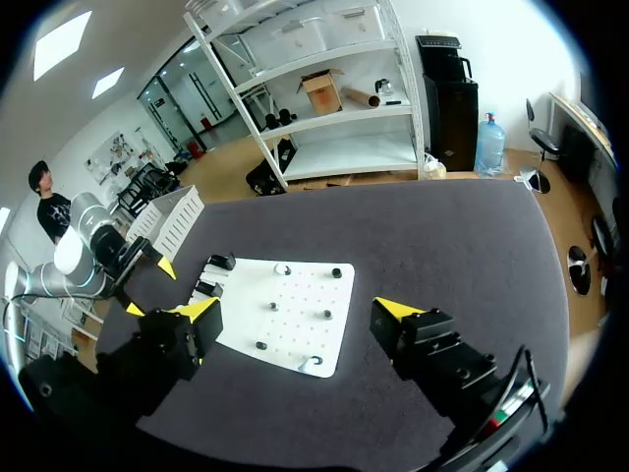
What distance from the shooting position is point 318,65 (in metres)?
1.225

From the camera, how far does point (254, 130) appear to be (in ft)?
4.608

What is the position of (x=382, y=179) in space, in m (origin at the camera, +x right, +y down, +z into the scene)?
(0.614, -0.381, 1.476)

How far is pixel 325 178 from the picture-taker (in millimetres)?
1669

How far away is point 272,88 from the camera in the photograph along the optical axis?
147.5cm

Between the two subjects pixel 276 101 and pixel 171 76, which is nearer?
pixel 276 101

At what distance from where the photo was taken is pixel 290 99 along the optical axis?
1521 millimetres

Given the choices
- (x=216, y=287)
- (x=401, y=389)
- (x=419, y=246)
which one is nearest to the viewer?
(x=401, y=389)

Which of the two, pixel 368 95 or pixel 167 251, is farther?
pixel 368 95

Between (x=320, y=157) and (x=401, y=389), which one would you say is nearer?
(x=401, y=389)

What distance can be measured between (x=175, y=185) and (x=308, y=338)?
280.3cm

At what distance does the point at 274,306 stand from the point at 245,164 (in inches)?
104.96

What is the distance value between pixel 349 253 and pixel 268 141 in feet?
7.552

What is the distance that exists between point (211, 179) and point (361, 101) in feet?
7.889

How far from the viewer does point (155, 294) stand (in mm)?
420

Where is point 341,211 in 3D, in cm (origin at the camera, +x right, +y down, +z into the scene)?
(7.1, -3.2, 37.2)

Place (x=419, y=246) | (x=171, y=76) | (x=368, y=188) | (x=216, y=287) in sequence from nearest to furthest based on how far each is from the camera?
1. (x=419, y=246)
2. (x=216, y=287)
3. (x=368, y=188)
4. (x=171, y=76)

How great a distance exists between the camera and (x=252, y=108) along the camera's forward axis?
10.437 ft

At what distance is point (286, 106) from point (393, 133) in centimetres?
96.6

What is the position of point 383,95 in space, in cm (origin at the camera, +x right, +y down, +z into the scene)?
(56.4, -92.5, 114.4)

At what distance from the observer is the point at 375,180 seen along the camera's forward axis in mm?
1495

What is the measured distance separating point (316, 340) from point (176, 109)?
466.7 cm

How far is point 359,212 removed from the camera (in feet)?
1.167
